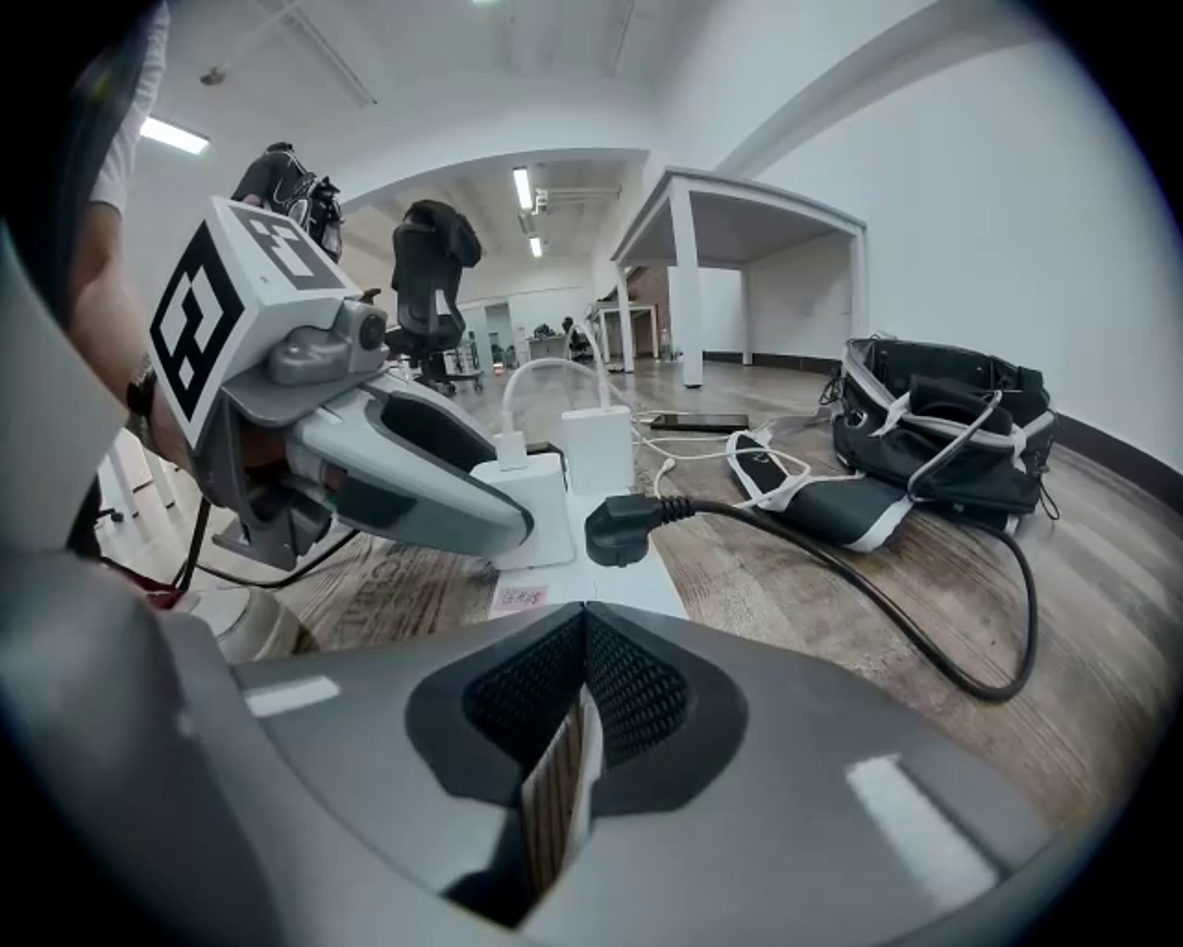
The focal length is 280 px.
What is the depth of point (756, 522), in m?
0.17
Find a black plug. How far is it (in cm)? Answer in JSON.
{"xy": [618, 528], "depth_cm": 13.8}
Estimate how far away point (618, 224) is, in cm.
370.5
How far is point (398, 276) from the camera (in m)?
1.18
